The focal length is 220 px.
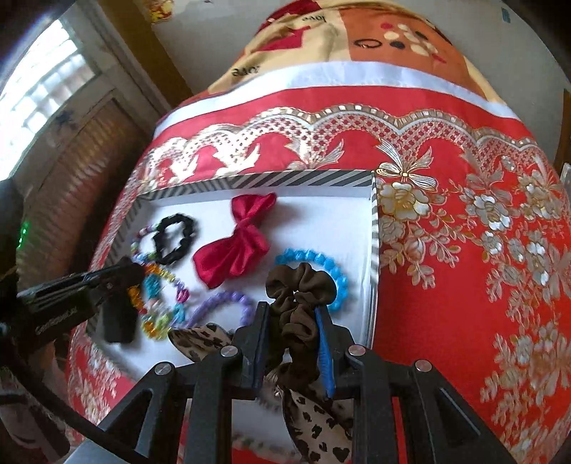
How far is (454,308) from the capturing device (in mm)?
134

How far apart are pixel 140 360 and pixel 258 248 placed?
19.6cm

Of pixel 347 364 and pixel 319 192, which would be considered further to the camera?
pixel 319 192

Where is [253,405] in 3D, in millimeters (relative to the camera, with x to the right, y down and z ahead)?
(-26, 120, 143)

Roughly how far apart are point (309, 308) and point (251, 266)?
7.3 cm

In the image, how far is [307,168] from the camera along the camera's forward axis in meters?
0.242

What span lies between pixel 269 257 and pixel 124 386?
25.0cm

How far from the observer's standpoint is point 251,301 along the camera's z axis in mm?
184

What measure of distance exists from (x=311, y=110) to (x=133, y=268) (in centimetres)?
26.5

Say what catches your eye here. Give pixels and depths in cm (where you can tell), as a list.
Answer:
- red floral tablecloth (464, 250): 15.0 cm
- leopard-print scrunchie (200, 338)
- dark brown scrunchie (299, 285): 12.2 cm

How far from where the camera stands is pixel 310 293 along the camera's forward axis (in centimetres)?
11.7

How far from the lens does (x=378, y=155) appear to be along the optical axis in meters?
0.216

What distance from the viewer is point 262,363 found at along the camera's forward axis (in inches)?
3.09

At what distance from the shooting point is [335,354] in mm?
75

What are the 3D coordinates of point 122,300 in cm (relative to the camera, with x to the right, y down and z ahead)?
(-19.5, 5.5, 20.2)

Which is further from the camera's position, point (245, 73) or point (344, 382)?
point (245, 73)

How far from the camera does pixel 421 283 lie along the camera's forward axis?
0.153 meters

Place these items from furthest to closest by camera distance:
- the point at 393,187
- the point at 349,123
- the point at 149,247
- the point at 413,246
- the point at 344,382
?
the point at 149,247
the point at 349,123
the point at 393,187
the point at 413,246
the point at 344,382
